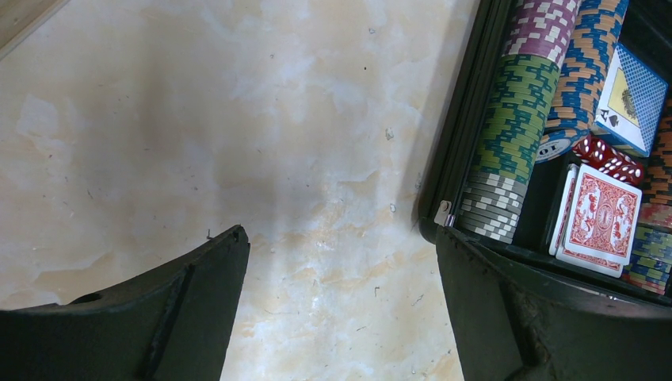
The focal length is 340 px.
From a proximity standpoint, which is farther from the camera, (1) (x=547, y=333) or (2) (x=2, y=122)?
(2) (x=2, y=122)

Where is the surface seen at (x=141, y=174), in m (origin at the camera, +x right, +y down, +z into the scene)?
(-0.096, -0.008, 0.164)

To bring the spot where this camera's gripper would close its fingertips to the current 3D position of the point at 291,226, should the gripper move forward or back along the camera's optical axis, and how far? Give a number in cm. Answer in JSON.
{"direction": "forward", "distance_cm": 4.7}

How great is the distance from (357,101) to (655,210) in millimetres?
268

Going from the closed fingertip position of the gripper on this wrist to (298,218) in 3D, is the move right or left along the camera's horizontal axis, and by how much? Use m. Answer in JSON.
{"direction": "left", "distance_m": 0.025}

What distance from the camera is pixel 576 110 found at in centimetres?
21.7

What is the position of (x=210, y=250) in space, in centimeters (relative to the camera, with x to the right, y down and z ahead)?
(-4.3, 2.0, 11.2)

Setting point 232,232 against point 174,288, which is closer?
point 174,288

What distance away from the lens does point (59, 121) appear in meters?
0.149

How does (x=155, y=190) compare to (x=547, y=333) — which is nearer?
(x=547, y=333)

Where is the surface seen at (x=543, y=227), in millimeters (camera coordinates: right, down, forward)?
(145, 26, 244)

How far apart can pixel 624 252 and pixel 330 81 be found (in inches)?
10.79

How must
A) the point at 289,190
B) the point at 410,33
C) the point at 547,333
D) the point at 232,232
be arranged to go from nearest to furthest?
the point at 547,333
the point at 232,232
the point at 289,190
the point at 410,33

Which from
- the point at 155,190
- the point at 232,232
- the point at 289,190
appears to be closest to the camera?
the point at 232,232

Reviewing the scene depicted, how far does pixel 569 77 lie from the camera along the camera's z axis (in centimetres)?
21.9

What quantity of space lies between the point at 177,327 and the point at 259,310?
0.370ft

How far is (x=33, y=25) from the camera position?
0.142 m

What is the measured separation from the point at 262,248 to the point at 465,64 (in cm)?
17.4

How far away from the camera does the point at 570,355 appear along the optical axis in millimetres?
62

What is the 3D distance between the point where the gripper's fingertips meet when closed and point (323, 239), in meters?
0.057

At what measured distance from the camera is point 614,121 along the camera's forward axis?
0.259m

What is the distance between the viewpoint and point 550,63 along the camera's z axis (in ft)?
0.653

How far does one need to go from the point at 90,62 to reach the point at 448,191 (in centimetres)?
19.2

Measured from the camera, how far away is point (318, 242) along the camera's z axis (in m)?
0.203

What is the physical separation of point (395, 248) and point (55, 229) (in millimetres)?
180

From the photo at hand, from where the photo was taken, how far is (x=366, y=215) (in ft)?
0.704

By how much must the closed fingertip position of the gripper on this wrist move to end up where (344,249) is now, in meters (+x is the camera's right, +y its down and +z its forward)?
(0.002, 0.017, 0.061)
